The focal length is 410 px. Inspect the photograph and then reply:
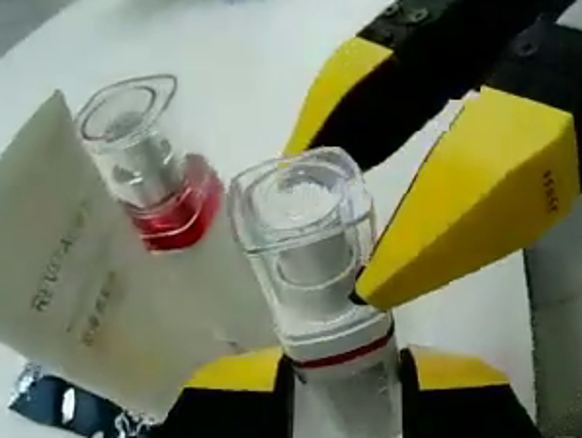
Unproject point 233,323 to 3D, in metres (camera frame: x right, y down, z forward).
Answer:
(-0.025, 0.045, 0.174)

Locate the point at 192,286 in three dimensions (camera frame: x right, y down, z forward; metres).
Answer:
(-0.036, 0.025, 0.147)

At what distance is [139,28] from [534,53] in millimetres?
764

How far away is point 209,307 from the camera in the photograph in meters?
0.158

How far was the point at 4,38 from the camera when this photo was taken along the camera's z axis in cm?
247.2

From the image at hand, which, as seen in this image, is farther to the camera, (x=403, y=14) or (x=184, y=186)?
(x=184, y=186)

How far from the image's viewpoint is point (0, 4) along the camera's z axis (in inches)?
88.61

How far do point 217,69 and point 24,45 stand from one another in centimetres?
76.6

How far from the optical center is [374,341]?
0.093 m

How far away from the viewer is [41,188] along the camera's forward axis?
86 mm

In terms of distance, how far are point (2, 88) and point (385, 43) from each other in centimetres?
86.7

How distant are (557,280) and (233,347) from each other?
189 mm

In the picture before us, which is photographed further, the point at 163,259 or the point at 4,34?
the point at 4,34

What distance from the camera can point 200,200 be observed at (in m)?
0.145

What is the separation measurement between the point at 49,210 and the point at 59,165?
0.038ft

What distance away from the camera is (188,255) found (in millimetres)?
143

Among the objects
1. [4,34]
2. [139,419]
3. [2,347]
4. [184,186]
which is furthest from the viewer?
[4,34]

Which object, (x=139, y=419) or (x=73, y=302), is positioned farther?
(x=139, y=419)

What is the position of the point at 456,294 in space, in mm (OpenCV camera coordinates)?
(98, 47, 233)

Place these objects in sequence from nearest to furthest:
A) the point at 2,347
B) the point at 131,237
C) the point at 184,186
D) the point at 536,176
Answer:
the point at 536,176
the point at 131,237
the point at 184,186
the point at 2,347

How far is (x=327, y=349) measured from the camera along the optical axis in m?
0.090

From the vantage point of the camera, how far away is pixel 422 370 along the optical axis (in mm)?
94

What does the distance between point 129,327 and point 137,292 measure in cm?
1.1
